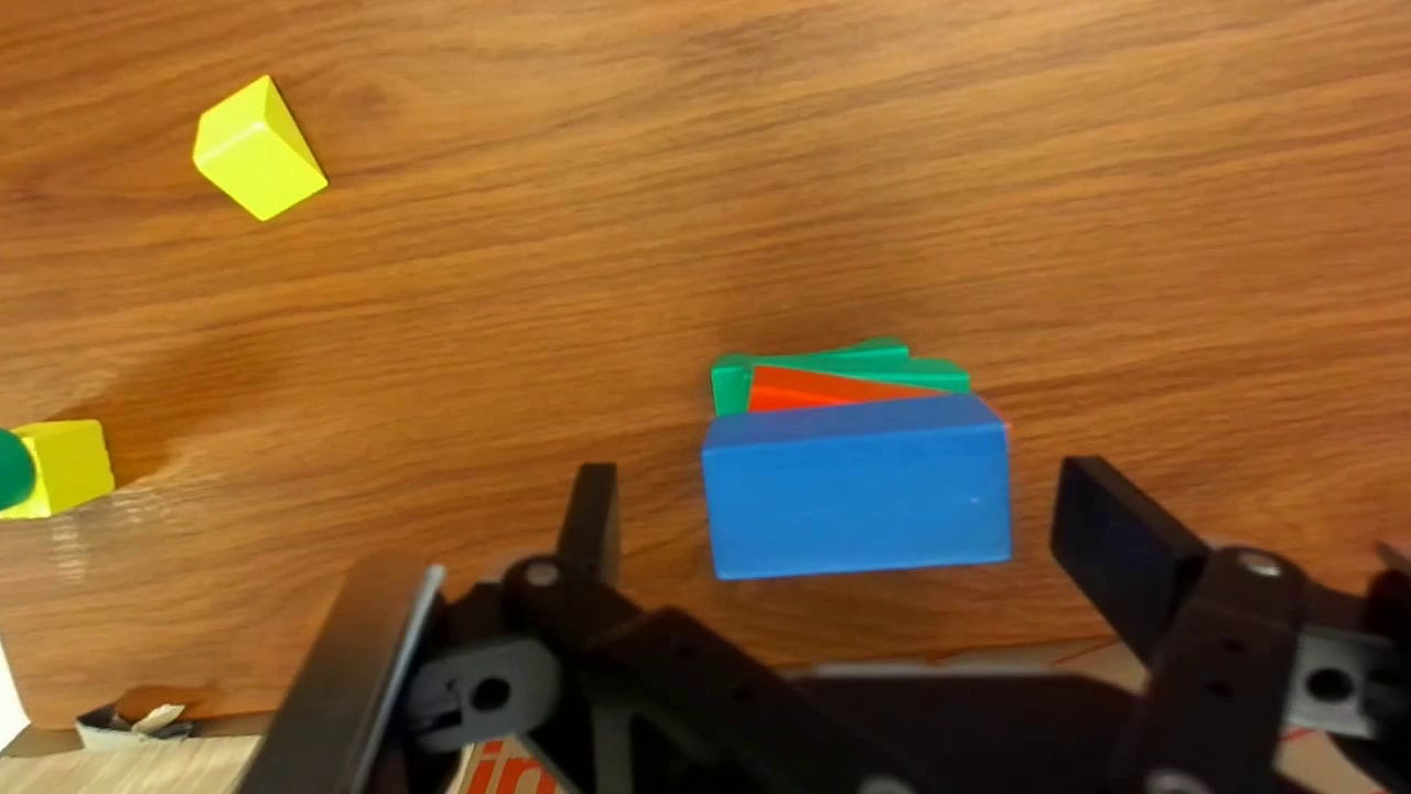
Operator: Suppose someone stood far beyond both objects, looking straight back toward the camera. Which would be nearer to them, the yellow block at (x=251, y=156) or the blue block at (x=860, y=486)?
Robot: the yellow block
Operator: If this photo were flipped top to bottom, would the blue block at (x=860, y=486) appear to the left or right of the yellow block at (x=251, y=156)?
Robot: right
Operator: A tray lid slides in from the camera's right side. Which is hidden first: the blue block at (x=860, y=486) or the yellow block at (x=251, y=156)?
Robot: the blue block
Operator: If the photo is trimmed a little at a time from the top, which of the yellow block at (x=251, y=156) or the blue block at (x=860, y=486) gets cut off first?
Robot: the yellow block
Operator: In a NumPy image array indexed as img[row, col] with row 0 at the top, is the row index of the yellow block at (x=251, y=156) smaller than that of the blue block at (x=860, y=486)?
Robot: yes
